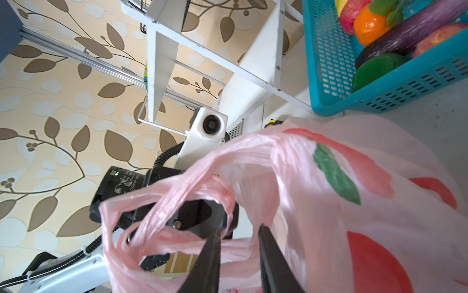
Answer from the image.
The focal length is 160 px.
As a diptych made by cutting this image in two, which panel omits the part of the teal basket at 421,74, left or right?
left

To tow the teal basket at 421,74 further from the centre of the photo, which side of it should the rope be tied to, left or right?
right

